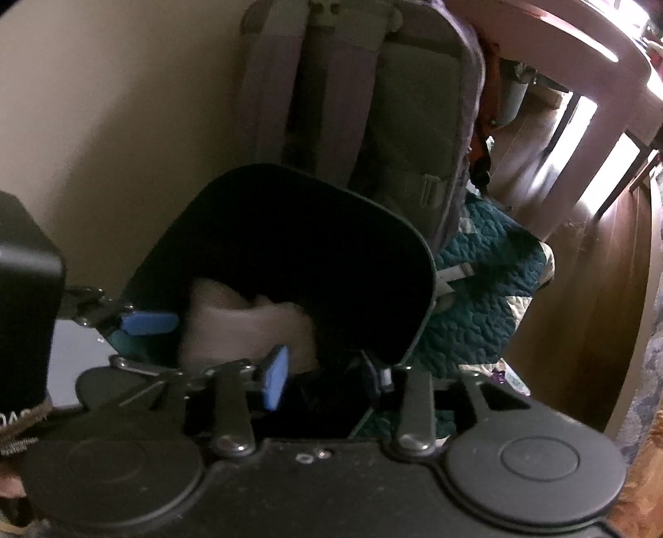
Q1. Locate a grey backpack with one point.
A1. (373, 103)

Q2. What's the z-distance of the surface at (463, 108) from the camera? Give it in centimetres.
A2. About 23.6 cm.

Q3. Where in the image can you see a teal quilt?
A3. (476, 298)

